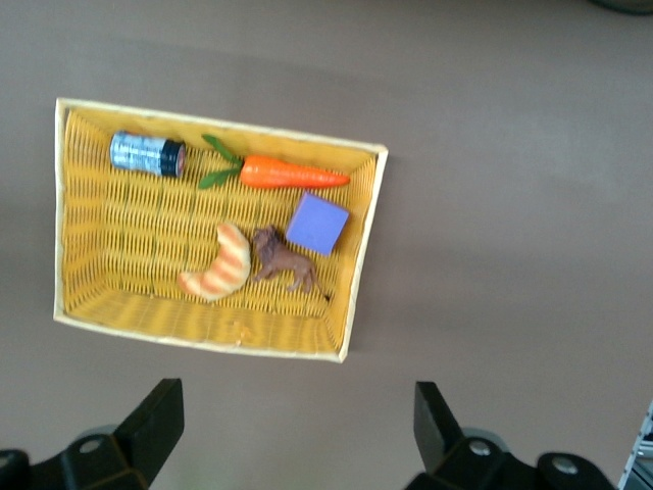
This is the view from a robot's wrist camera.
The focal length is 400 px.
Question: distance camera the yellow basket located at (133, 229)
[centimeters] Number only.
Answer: 54.6

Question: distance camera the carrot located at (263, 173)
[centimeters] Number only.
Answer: 50.8

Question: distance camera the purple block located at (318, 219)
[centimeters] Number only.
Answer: 49.6

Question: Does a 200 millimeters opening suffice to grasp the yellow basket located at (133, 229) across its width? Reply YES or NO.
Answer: NO

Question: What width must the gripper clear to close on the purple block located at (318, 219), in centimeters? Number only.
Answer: 6.1

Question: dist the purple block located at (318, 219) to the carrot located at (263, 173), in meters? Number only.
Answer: 0.094

